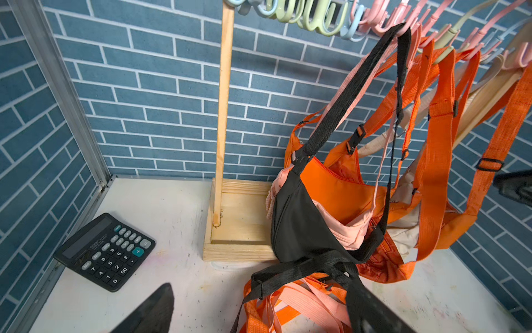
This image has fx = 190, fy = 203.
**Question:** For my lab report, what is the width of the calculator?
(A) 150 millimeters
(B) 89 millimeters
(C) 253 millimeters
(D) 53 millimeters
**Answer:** A

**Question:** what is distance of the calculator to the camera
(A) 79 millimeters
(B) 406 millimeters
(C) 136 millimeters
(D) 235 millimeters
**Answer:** B

